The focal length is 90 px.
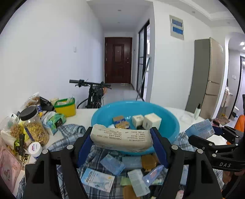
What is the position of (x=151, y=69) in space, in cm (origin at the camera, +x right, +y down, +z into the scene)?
(54.4, -61.7, 159.2)

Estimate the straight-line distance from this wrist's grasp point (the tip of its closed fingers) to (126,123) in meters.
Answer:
0.288

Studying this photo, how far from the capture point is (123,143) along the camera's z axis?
0.316 ft

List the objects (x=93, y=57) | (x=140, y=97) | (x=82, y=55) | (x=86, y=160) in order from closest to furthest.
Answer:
(x=86, y=160) < (x=82, y=55) < (x=93, y=57) < (x=140, y=97)

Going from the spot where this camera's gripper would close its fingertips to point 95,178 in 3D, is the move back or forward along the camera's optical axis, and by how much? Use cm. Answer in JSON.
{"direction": "forward", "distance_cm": 6.3}

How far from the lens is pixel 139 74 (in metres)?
3.069

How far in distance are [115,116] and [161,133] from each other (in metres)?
0.242

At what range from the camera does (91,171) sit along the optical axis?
209 millimetres

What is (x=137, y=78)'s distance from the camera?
3.320m

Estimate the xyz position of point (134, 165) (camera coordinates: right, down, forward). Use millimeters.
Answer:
(38, 193, 247)

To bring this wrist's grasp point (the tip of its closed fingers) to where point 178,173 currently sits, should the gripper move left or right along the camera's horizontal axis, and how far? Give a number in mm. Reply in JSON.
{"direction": "right", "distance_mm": 38}

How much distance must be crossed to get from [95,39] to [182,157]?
281.5 cm

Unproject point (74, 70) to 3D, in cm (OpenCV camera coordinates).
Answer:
(-71.0, -49.2, 121.2)

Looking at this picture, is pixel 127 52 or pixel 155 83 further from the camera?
pixel 127 52

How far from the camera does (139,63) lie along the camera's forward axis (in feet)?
9.558

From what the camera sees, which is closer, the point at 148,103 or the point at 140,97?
the point at 148,103

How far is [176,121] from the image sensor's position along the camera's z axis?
0.326 metres

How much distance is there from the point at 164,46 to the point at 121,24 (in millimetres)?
2214

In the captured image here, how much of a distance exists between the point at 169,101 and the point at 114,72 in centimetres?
302.0

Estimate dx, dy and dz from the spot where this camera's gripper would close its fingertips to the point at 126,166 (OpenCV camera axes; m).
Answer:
(0.013, 0.159, 0.112)

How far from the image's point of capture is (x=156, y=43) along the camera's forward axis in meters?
1.301

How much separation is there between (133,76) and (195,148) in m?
3.708

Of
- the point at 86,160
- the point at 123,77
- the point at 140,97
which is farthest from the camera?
the point at 123,77

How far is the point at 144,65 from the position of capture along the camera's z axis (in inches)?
95.69

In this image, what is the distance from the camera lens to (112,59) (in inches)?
151.97

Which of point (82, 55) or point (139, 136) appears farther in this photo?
point (82, 55)

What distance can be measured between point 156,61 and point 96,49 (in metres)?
1.808
